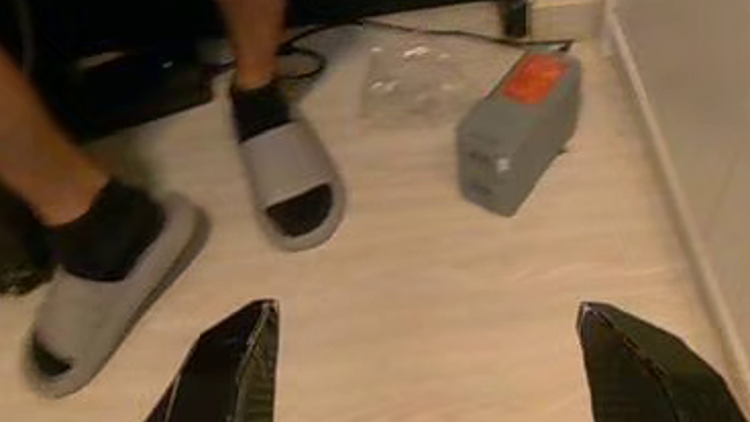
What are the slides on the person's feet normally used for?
They are worn to protect and cushion the feet while walking around.
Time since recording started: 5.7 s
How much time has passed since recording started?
5.7 s
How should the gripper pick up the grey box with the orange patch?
Grip it firmly across its narrow sides
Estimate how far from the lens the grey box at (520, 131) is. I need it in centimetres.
90.2
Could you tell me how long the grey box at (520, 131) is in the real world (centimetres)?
20.2
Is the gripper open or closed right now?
Open
